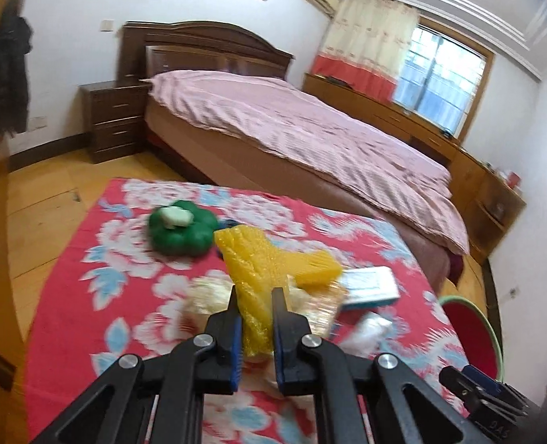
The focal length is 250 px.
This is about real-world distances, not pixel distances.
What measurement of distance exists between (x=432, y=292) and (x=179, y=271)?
405 mm

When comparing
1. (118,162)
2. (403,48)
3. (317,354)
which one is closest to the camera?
(317,354)

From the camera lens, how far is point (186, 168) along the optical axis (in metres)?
1.335

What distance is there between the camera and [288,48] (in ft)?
8.190

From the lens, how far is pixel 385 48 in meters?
2.453

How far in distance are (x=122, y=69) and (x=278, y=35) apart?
1.818 m

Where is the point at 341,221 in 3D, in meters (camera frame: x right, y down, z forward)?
(0.126, -0.002, 0.448)

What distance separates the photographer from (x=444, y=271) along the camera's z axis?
0.717 meters

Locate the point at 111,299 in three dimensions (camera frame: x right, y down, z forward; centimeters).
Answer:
(-16.2, 7.8, 20.0)

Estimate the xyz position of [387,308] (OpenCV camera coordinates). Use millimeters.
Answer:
(159, 118, 302)

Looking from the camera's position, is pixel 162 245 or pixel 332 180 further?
pixel 332 180

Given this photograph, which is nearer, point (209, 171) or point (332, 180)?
point (332, 180)

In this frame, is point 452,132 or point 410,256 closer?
point 410,256

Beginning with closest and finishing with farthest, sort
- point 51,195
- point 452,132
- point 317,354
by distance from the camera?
point 317,354 → point 51,195 → point 452,132

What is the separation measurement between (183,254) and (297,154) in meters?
0.756

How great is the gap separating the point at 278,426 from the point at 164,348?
124 mm

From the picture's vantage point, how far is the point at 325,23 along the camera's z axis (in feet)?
8.526

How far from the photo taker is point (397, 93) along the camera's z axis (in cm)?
286.0

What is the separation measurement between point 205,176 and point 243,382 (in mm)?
1173

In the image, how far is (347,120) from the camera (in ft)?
6.254

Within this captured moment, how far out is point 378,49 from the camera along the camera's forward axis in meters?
2.499

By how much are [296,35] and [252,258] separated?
3.336 metres

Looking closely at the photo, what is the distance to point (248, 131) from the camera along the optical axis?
101.9 centimetres
